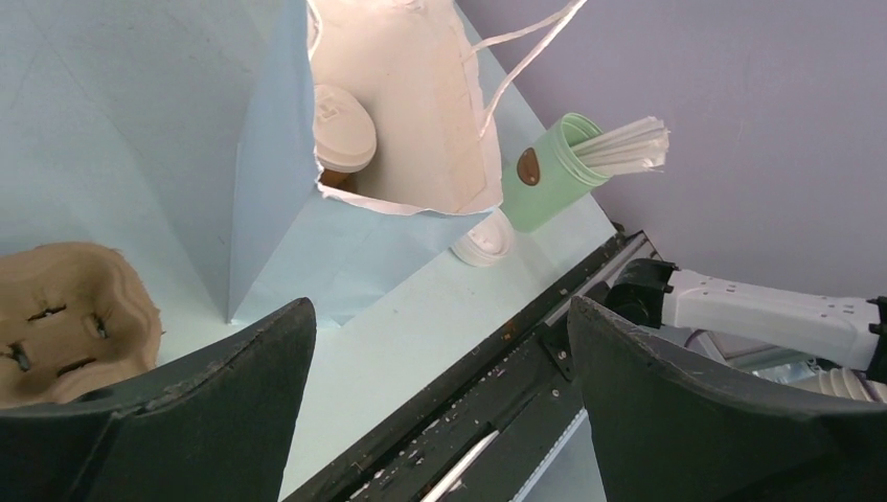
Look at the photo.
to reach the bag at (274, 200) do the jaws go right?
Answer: No
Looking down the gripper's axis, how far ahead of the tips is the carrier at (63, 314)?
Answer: Roughly 8.8cm
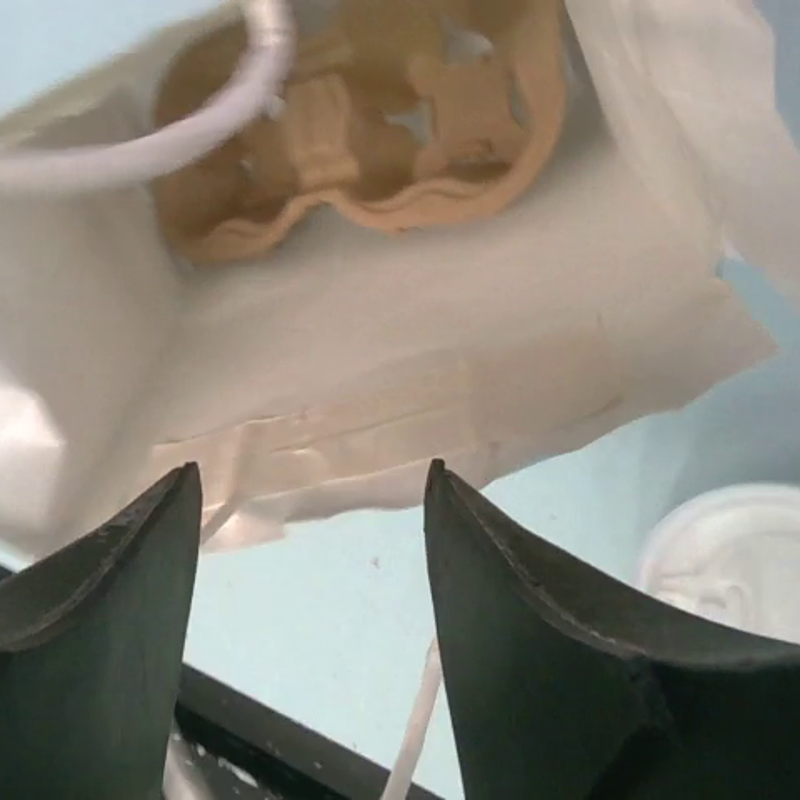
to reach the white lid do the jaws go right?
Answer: Yes
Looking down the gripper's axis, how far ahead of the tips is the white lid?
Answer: Roughly 2.7cm
